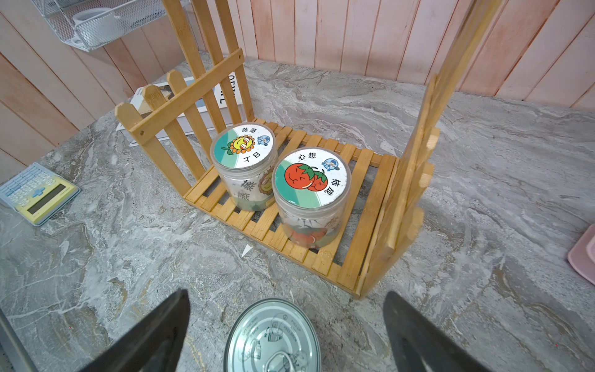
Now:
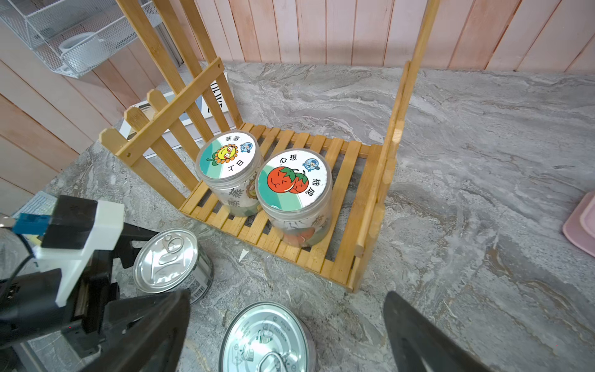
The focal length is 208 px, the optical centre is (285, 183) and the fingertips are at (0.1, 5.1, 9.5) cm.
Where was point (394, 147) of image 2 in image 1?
[427, 153]
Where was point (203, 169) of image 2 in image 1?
[217, 157]
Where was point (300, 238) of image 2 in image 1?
[310, 238]
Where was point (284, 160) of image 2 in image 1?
[303, 157]
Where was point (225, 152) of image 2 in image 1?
[241, 142]
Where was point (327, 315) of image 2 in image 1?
[331, 319]
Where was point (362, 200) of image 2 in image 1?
[373, 207]
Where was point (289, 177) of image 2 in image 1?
[308, 174]
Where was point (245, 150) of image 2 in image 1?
[262, 143]
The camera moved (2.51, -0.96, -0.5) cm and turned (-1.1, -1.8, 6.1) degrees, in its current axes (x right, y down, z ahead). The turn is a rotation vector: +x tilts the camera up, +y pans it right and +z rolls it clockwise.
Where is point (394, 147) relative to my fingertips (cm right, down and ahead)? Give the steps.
Same point in image 1: (427, 153)
Lens distortion: small
Without the rotation = (427, 153) rotated by (1.1, 1.8, -6.1) degrees = (433, 133)
Disparity in x = 433 - 394 = 39 px
Pixels from centre = 433 - 285 = 148 px
Depth = (focal length * move right - pixels from centre * move ahead) / disparity = (208 * 2.51 - 148 * (-0.5)) / 39 = (522.08 - (-74)) / 39 = 596.08 / 39 = 15.3 cm
Right of the camera = (x - centre x) * depth / focal length = (394 - 285) * 15.3 / 208 = 8.0 cm
Down from the camera = (y - centre y) * depth / focal length = (147 - 183) * 15.3 / 208 = -2.6 cm
From the fingertips = (right, down, depth) - fingertips = (8.0, -2.6, 15.3) - (0.1, 5.1, 9.5) = (7.9, -7.7, 5.8) cm
Is that point where the fingertips would close? no
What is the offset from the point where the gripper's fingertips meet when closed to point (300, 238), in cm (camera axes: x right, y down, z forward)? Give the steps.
Same point in image 1: (310, 238)
Lens distortion: small
Without the rotation = (310, 238) rotated by (1.1, 1.8, -6.1) degrees = (322, 231)
Disparity in x = 322 - 300 = 22 px
Pixels from centre = 322 - 285 = 37 px
Depth = (focal length * move right - pixels from centre * move ahead) / disparity = (208 * 2.51 - 37 * (-0.5)) / 22 = (522.08 - (-18.5)) / 22 = 540.58 / 22 = 24.6 cm
Right of the camera: about 1.8 cm
Down from the camera: about 6.1 cm
From the fingertips = (right, down, depth) - fingertips = (1.8, 6.1, 24.6) - (0.1, 5.1, 9.5) = (1.7, 1.0, 15.1) cm
Is that point where the fingertips would close? no
